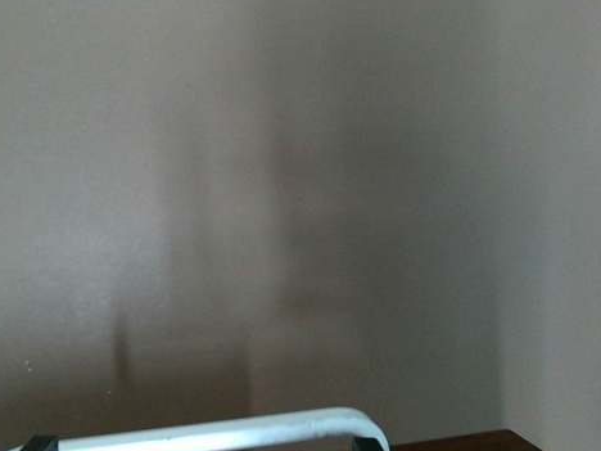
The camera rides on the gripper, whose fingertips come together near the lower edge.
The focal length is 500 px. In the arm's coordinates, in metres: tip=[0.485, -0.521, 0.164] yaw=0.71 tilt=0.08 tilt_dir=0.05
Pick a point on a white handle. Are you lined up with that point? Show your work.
White handle: at (170, 442)
Going straight down, the gripper lands at: (205, 318)
Offset right in the image ≈ -0.015 m
Offset up in the image ≈ -0.015 m
Image right, in the arm's axes = (cos(yaw), sin(yaw)) = (cos(0.71), sin(0.71)) = (0.758, 0.652)
Image up, in the arm's axes = (-sin(yaw), cos(yaw)) = (-0.652, 0.758)
Move = offset right × image right + offset up × image up = -0.015 × (0.758, 0.652) + (-0.015) × (-0.652, 0.758) = (-0.002, -0.021) m
New position = tip + move = (0.485, -0.521) + (-0.002, -0.021) = (0.483, -0.542) m
Distance to move = √((-0.002)² + (-0.021)²) = 0.021 m
Lined up (within 0.02 m)? 0.021 ≥ 0.02, so no
